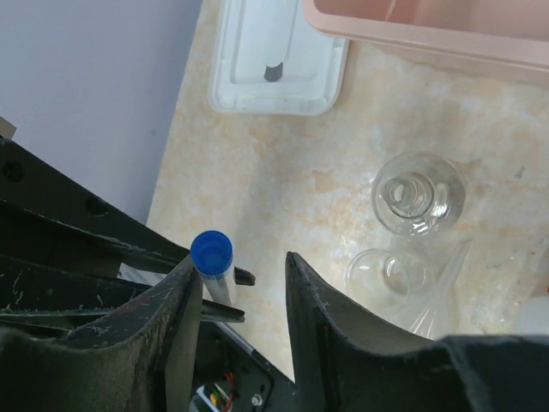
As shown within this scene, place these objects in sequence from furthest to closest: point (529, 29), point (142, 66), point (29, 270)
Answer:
1. point (142, 66)
2. point (529, 29)
3. point (29, 270)

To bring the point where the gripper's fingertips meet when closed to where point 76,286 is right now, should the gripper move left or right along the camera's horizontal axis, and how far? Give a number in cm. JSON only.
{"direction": "left", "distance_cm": 6.4}

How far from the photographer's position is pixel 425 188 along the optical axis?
0.30 meters

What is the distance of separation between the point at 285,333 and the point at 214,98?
349mm

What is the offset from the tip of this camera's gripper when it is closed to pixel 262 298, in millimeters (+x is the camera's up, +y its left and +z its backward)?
(-101, 5, -342)

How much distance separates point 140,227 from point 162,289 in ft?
0.22

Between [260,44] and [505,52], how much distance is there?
35.8 cm

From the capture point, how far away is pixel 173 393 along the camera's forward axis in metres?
0.08

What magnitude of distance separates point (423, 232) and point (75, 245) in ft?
0.91

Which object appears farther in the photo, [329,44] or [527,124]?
[329,44]

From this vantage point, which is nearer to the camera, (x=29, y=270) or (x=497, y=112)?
(x=29, y=270)

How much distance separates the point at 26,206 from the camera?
129mm

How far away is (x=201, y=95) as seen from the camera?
58.3 centimetres

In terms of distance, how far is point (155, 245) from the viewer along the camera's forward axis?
0.16 meters

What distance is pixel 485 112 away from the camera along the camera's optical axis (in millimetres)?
338

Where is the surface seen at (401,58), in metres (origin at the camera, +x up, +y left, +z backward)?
(0.150, -0.129, -0.384)

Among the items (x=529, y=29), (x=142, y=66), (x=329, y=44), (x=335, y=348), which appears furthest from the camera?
(x=142, y=66)

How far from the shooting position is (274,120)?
0.49 meters

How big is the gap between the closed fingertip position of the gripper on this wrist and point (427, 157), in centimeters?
25.7

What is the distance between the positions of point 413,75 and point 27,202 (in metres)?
0.36

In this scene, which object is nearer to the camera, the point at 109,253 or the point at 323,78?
the point at 109,253

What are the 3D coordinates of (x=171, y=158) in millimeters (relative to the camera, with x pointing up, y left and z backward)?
(81, 178, -627)

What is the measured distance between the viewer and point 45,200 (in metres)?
0.13

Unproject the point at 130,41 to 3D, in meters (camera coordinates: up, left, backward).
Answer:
(0.263, 0.230, -0.579)

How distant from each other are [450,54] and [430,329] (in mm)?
249

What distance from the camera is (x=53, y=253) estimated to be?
153mm

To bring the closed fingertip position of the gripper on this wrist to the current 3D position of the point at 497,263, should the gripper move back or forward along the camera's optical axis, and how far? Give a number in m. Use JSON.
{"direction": "forward", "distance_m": 0.179}
